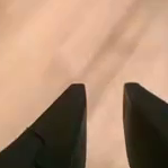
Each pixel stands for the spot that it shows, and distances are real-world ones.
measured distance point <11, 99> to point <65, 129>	241 mm
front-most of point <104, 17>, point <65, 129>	Point <65, 129>
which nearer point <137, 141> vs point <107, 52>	Point <137, 141>
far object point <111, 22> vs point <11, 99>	Point <111, 22>
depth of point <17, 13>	292 mm
